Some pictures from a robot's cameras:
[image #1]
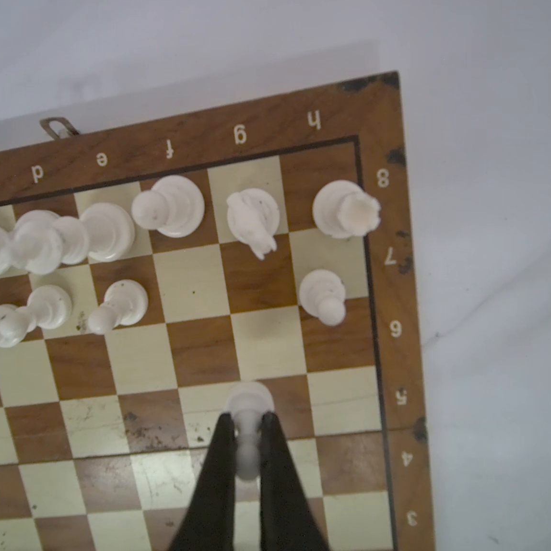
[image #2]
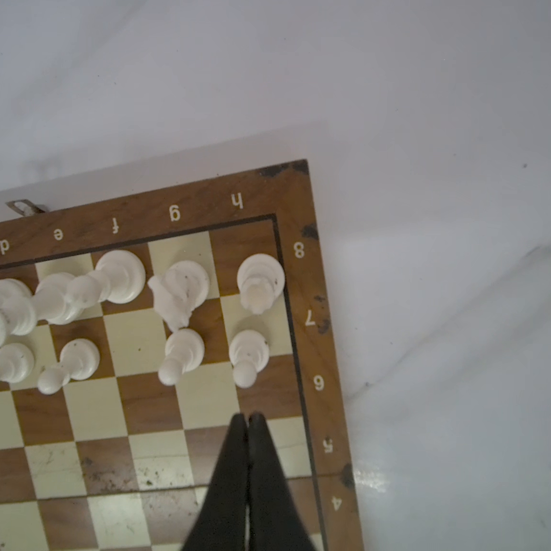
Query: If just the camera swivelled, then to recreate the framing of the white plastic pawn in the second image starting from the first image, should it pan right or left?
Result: left
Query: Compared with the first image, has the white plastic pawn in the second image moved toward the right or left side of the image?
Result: right
